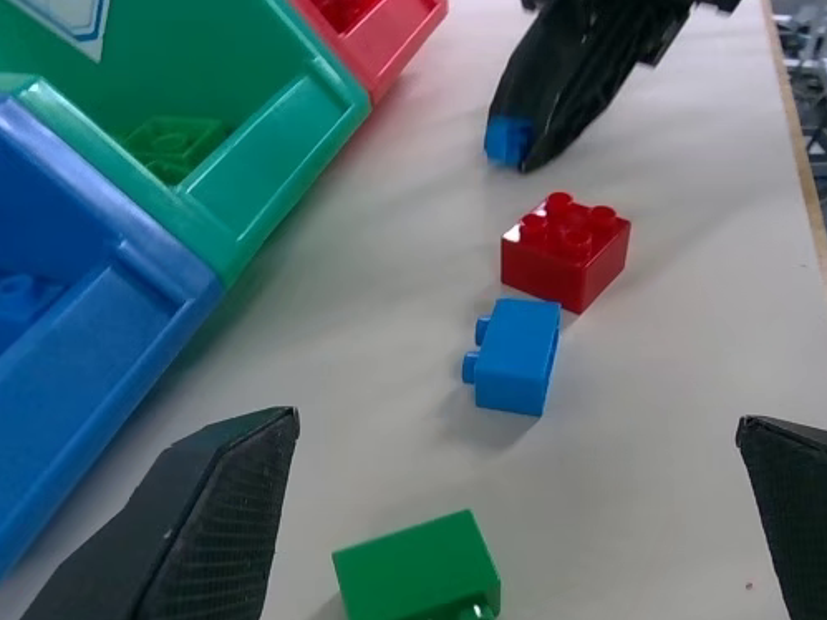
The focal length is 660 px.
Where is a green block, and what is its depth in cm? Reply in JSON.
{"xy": [420, 582], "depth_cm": 13.5}
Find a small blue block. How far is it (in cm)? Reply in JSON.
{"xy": [509, 373], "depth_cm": 17.9}
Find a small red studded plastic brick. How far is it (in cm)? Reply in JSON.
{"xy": [564, 254], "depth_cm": 20.8}
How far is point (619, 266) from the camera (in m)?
0.22
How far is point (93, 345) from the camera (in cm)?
15.7
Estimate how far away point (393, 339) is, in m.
0.21
